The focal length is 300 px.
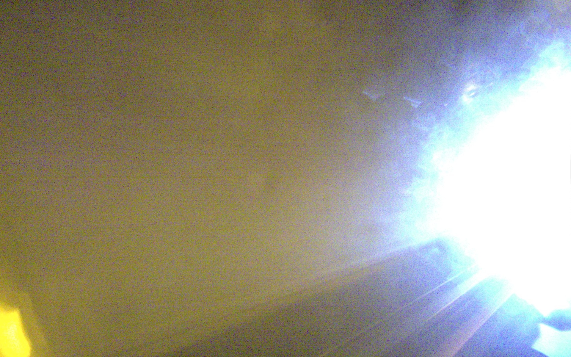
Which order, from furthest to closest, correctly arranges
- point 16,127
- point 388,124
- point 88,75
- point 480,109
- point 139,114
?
point 480,109 > point 388,124 > point 139,114 > point 88,75 > point 16,127

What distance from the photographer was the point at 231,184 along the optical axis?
3.05 metres

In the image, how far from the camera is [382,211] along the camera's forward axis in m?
4.85

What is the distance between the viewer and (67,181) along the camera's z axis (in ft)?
7.04

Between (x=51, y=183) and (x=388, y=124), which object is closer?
(x=51, y=183)

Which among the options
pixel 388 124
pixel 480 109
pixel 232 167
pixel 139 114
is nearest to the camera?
pixel 139 114

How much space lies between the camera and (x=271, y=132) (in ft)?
11.2

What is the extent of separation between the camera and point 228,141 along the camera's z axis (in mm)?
3027

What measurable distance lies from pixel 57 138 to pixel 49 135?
48 millimetres

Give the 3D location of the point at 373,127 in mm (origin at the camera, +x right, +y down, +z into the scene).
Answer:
(1473, -733, 4754)

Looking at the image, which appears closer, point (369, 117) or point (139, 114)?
point (139, 114)

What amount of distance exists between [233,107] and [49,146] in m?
1.59

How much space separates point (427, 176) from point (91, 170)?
19.3ft

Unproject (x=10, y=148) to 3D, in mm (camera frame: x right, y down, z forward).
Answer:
(-1798, -171, 1958)

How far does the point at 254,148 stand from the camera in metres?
3.27

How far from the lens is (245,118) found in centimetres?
317

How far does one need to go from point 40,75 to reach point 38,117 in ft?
0.92

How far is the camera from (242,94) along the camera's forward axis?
3.13 m

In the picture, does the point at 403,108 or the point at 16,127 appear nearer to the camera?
the point at 16,127

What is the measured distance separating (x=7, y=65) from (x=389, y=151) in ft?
16.0

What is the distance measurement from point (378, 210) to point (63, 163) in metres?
4.15

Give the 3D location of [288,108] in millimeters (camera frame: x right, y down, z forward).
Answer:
(78, -779, 3568)

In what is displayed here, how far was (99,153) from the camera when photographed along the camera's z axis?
2.31 metres
